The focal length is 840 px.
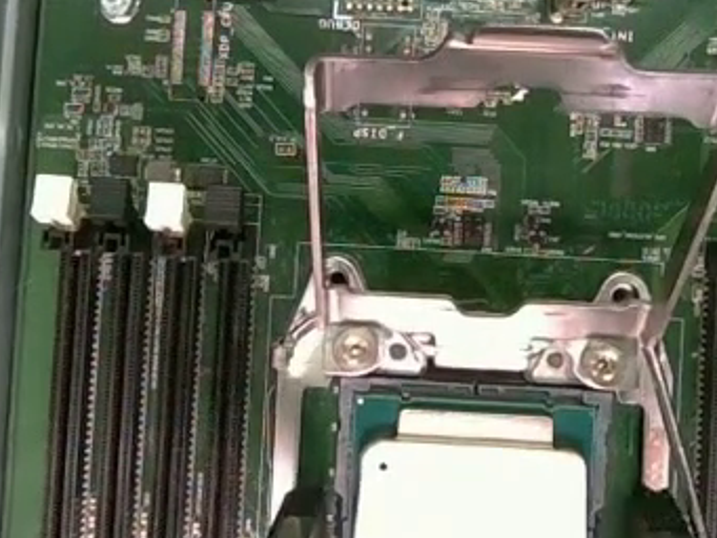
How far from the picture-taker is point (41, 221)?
0.535 ft

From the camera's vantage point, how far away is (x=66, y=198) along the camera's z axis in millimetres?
147

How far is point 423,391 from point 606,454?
0.036m

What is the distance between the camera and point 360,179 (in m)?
0.162

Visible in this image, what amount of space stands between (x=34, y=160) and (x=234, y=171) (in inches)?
1.58

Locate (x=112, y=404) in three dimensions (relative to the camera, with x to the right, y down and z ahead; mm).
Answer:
(-47, 26, 163)

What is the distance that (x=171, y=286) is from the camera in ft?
0.528

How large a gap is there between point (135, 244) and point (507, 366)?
72 millimetres

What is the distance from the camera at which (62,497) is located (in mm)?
165

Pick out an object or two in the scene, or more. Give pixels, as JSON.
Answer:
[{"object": "cpu cover", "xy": [520, 74]}]

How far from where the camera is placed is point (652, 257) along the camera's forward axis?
161 mm

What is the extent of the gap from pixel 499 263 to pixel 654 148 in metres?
0.038

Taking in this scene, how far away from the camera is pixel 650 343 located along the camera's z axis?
0.155 m

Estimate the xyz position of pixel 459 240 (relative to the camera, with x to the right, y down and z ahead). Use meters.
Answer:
(0.020, -0.006, 0.162)

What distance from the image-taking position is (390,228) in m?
0.163
